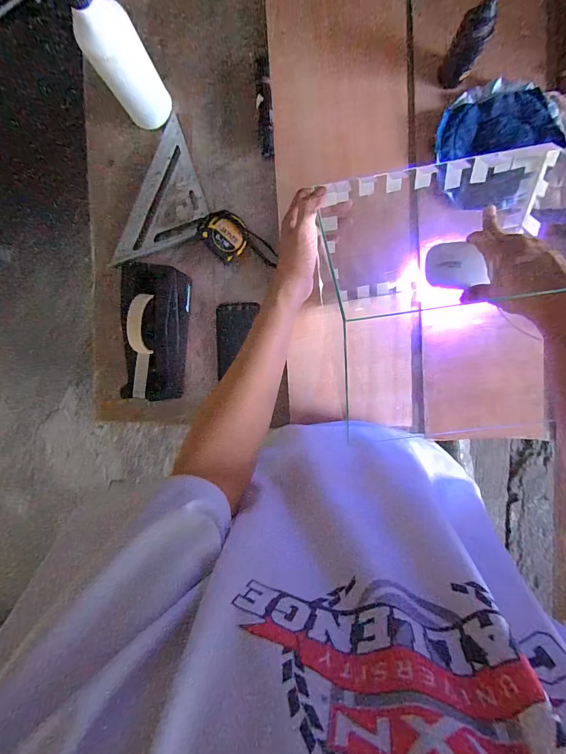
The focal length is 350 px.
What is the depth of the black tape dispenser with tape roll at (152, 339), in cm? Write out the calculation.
Endpoints: (156, 264), (156, 402)
Physical size: about 20.7 cm
Size in pixels = 402 - 264 = 138 px
Depth = focal length * physical size / size in pixels = 350 * 20.7 / 138 = 52.5 cm
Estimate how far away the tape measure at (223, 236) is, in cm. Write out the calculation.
Endpoints: (206, 216), (242, 254)
Physical size: about 8.0 cm
Size in pixels = sqrt((242 - 206)^2 + (254 - 216)^2) = 52 px
Depth = focal length * physical size / size in pixels = 350 * 8.0 / 52 = 53.8 cm
